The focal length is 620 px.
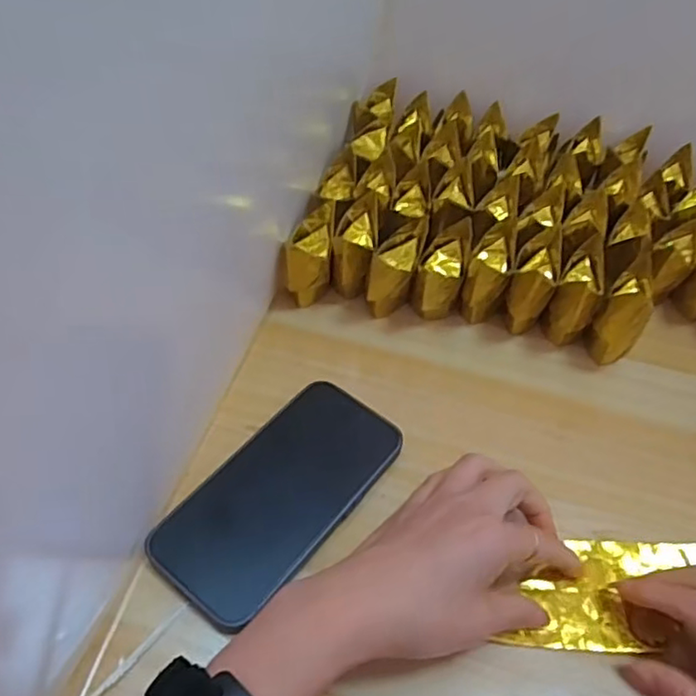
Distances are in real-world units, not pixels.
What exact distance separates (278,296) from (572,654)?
0.288 m

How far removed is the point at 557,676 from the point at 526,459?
0.126 m

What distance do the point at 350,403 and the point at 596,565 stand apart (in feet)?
0.542

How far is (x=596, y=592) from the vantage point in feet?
1.090

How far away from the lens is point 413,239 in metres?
0.439

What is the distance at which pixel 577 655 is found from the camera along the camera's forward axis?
1.024 feet

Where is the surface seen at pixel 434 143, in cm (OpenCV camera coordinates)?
(7.3, -17.2, 52.5)

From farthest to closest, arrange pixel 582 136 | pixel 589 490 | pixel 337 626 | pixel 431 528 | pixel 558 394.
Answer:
pixel 582 136 → pixel 558 394 → pixel 589 490 → pixel 431 528 → pixel 337 626

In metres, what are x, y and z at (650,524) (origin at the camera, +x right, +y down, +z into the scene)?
(0.179, 0.105, 0.370)

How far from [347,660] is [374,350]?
227 millimetres

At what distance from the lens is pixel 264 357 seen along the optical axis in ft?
1.401

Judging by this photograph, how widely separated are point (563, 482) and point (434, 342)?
0.413 feet

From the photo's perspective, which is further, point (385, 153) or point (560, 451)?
point (385, 153)

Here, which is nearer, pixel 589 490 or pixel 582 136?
pixel 589 490

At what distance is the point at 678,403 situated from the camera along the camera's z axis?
0.426 metres

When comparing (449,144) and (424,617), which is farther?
(449,144)

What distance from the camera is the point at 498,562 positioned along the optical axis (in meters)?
0.289

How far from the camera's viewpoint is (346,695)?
295mm

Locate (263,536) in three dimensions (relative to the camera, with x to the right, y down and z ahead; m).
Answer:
(-0.045, 0.100, 0.331)

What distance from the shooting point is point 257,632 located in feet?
0.866

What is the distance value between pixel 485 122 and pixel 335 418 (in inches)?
12.80

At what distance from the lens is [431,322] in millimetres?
458

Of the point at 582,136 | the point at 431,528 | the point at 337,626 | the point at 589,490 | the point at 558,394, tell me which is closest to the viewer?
the point at 337,626
